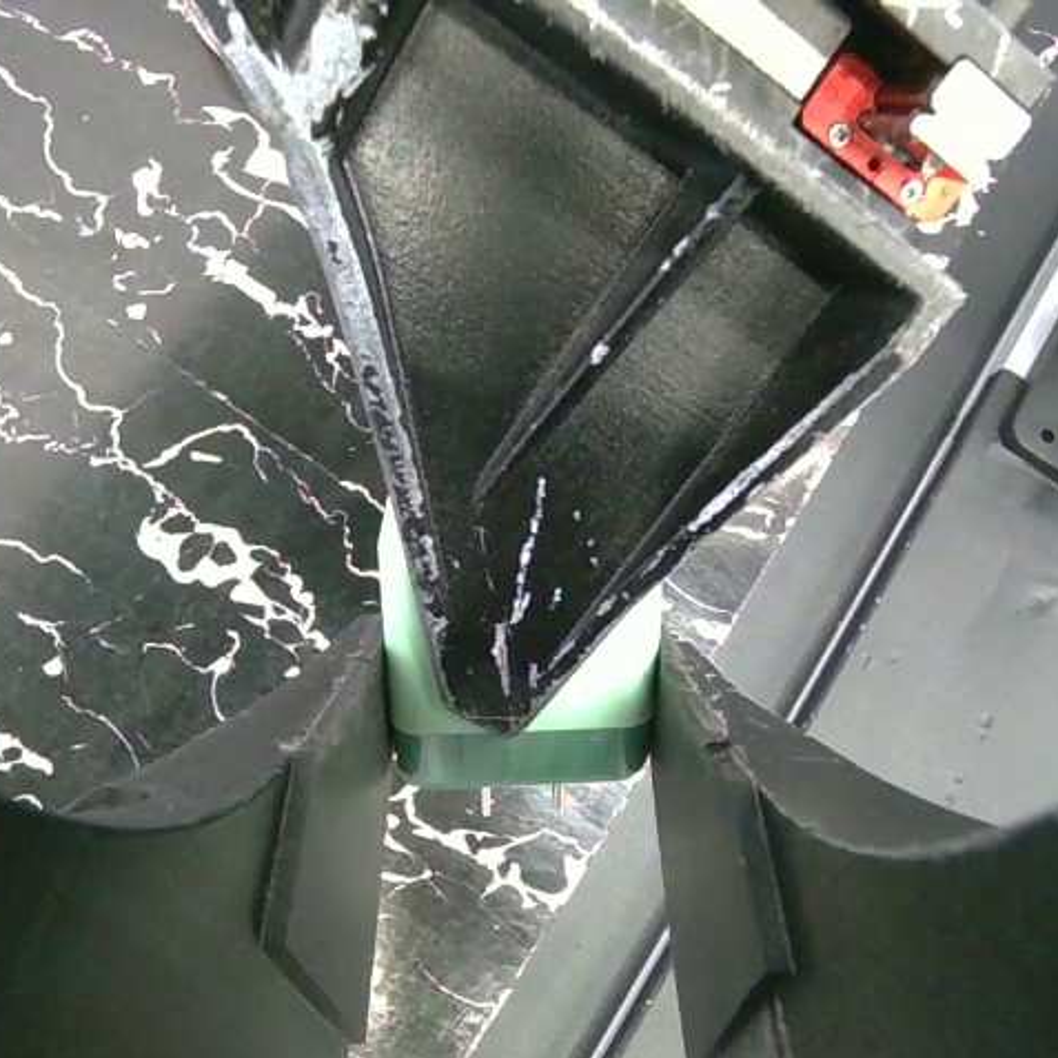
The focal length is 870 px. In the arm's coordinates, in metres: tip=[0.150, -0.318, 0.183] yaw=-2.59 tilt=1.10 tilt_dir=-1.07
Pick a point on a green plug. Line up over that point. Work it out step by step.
Green plug: pixel (522, 748)
Spot straight below the gripper: (528, 652)
Error right in the image ~ -0.003 m
Error up in the image ~ -0.016 m
Image right, in the arm's axes = (cos(yaw), sin(yaw)) = (cos(-2.59), sin(-2.59)) = (-0.852, -0.524)
Image up, in the arm's axes = (-sin(yaw), cos(yaw)) = (0.524, -0.852)
Move = error right * image right + error up * image up = -0.003 * (-0.852, -0.524) + (-0.016) * (0.524, -0.852) = (-0.006, 0.015) m
Target = tip + move = (0.150, -0.318) + (-0.006, 0.015) = (0.144, -0.303) m
Distance to move = sqrt((-0.006)**2 + 0.015**2) = 0.016 m
Lined up before moving (within 0.02 m)? 0.016 < 0.02, so yes
